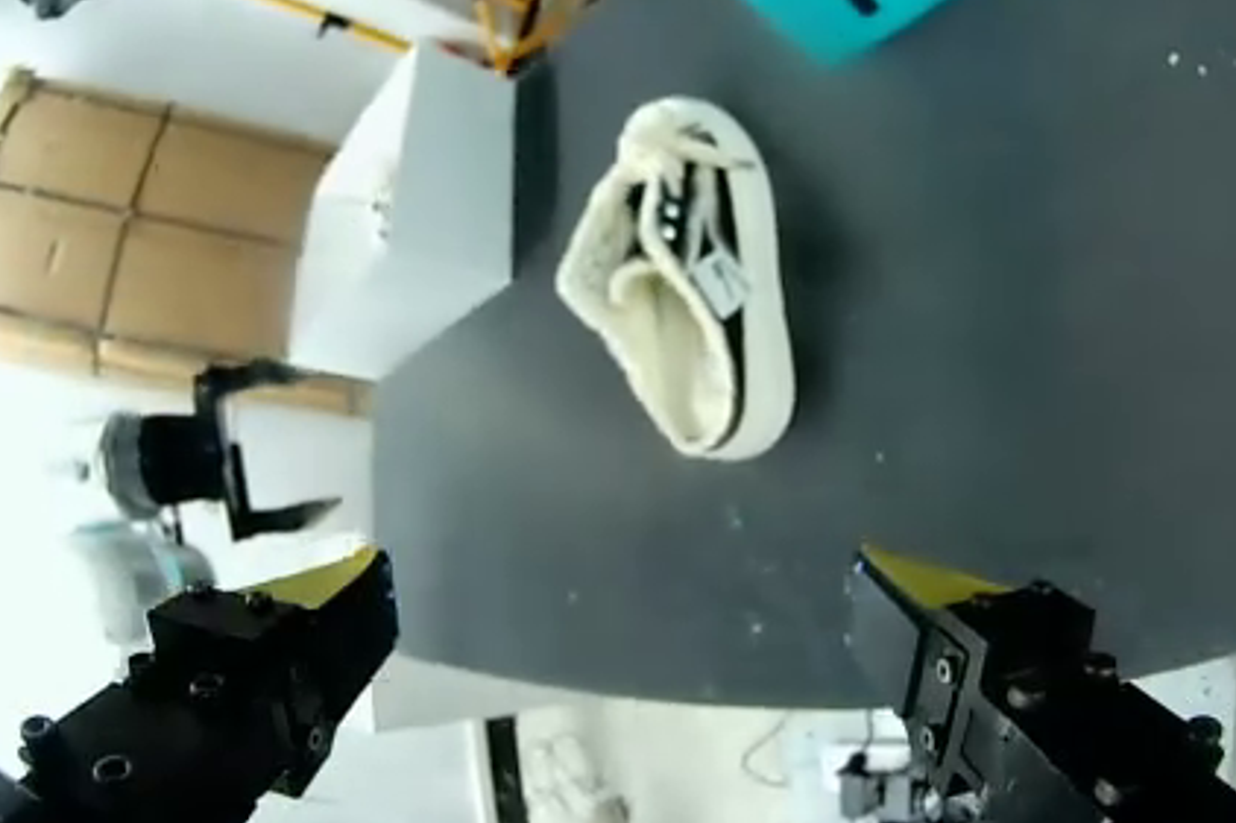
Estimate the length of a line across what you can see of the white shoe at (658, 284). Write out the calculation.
Real span ≈ 13.4 cm
Edge pixels: (561, 296), (776, 270)
Apparent span = √((776 - 561)² + (296 - 270)²) = 217 px
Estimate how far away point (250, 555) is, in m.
1.34
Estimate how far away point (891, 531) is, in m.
0.29
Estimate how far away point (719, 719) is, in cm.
113.4
